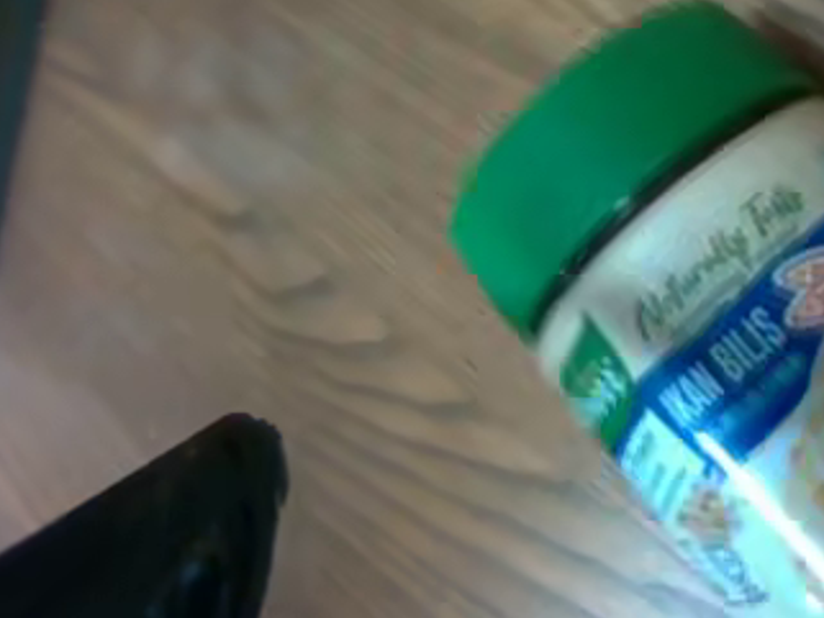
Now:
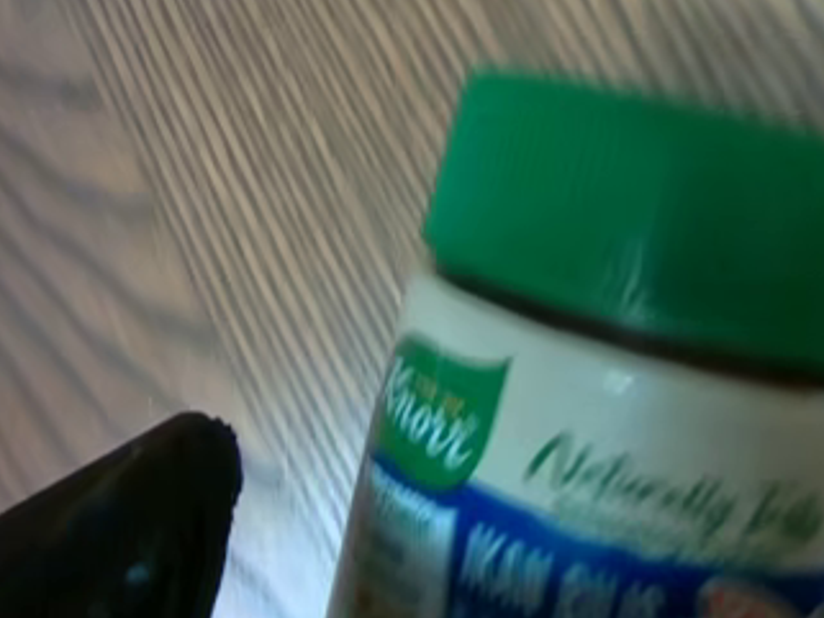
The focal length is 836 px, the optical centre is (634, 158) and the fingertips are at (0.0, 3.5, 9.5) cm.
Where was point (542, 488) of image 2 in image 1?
[658, 339]
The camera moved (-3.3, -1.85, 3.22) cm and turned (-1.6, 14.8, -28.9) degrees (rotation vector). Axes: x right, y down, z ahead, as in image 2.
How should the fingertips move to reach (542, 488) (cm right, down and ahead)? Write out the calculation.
In image 1: (658, 339)
Lens distortion: small
Without the rotation = (658, 339) rotated by (1.6, -14.8, 28.9) degrees = (359, 256)
Parallax in y = 256 - 488 = -232 px
Pixels from centre = 256 - 158 = 98 px
Depth = (focal length * move down - pixels from centre * move ahead) / parallax = (836 * (-1.85) - 98 * 3.22) / (-232) = (-1546.6 - 315.56) / (-232) = -1862.16 / (-232) = 8.0 cm
Right of the camera = (x - centre x) * depth / focal length = (542 - 634) * 8.0 / 836 = -0.9 cm
Down from the camera = (y - centre y) * depth / focal length = (488 - 158) * 8.0 / 836 = 3.2 cm
Offset = (right, down, depth) - fingertips = (-0.9, 3.2, 8.0) - (0.0, 3.5, 9.5) = (-0.9, -0.3, -1.5) cm
Is that point where the fingertips would close? yes
